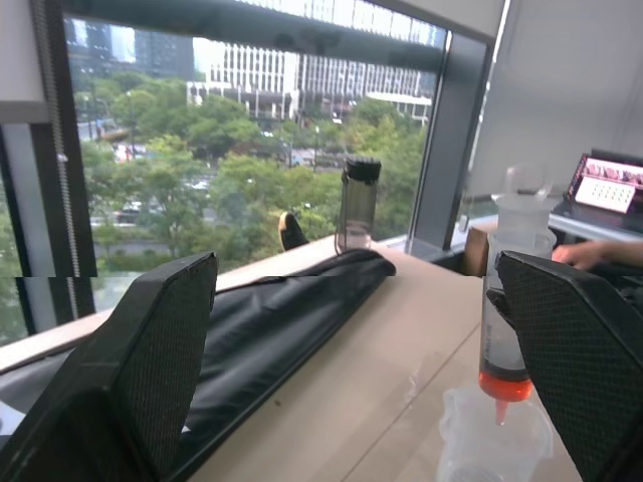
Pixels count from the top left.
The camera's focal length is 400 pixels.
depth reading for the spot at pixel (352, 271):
63.5 centimeters
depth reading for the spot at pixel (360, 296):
58.3 centimeters
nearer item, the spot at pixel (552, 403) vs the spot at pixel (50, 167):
The spot at pixel (552, 403)
